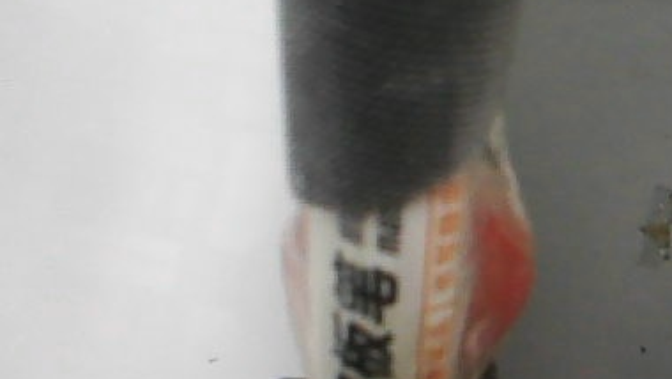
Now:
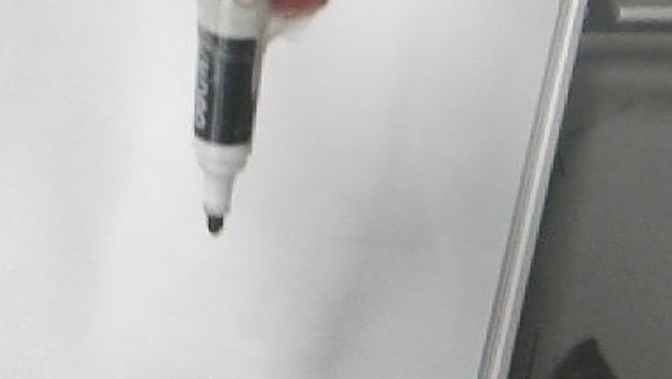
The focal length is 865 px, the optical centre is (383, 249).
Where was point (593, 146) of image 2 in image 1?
[515, 23]
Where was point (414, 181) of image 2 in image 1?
hidden
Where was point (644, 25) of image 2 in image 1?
out of view
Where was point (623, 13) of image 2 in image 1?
out of view
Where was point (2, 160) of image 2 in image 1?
out of view
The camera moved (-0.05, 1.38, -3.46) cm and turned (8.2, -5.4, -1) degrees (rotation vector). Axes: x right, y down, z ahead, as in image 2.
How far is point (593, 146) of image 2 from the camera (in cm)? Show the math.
In image 1: (515, 23)
Lens distortion: small
Corrected for the turn = (515, 23) rotated by (-8.2, 5.4, 1) degrees = (598, 151)
Disparity in x = 598 − 593 = 5 px, too small to triangulate
Depth by eye ≈ 128.4 cm
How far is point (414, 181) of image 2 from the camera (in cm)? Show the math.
In image 1: hidden, so can't triangulate
Depth by eye ≈ 42.0 cm
